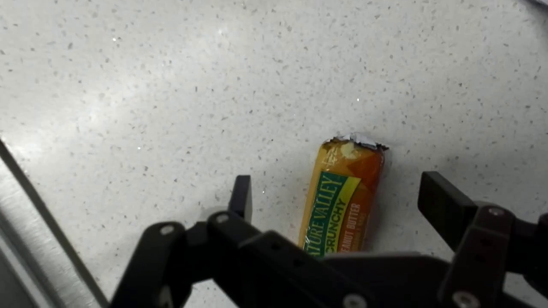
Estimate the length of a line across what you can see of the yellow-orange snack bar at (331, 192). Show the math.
Real span ≈ 4.0 cm
Opposite edges: (309, 187), (372, 203)
Span in pixels = √((372 - 309)² + (203 - 187)²) = 65 px
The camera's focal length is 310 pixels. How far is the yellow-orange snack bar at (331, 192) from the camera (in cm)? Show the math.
Depth = focal length · real span / span in pixels = 310 · 4.0 / 65 = 19.1 cm
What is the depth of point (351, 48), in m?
0.21
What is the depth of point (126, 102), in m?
0.21
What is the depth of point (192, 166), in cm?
21.8
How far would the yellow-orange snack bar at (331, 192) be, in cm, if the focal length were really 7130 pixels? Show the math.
Depth = focal length · real span / span in pixels = 7130 · 4.0 / 65 = 438.8 cm
